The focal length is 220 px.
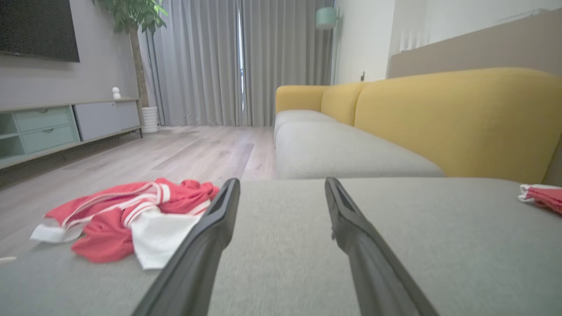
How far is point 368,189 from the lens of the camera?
446mm

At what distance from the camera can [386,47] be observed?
180.2cm

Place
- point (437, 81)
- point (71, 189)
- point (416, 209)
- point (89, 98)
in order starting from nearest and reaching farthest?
1. point (416, 209)
2. point (437, 81)
3. point (71, 189)
4. point (89, 98)

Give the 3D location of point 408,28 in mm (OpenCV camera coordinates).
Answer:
(1035, -1136, 1704)

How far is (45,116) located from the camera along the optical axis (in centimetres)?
149.9

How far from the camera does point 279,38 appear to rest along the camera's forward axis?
134.22 inches

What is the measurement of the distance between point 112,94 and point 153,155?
136.4 centimetres

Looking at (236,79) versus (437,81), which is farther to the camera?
(236,79)

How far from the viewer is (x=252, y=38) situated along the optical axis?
11.137 feet

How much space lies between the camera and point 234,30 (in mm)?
3352

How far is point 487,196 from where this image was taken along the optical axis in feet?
1.40

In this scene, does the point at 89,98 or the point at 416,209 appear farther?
the point at 89,98

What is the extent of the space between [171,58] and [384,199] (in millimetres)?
4058

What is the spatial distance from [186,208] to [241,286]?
14.5 centimetres

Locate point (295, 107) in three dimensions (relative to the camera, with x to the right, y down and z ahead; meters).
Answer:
(0.187, -0.809, 2.876)

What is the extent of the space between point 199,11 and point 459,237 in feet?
13.68

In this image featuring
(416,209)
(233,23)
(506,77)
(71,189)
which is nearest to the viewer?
(416,209)

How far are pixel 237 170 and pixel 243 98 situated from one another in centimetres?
236.5

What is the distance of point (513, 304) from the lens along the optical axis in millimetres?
204

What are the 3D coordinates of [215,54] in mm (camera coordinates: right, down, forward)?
(-1071, -1846, 3452)

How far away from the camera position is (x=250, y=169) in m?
1.70

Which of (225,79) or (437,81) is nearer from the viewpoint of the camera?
(437,81)

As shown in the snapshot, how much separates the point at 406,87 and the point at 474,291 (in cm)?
108.3
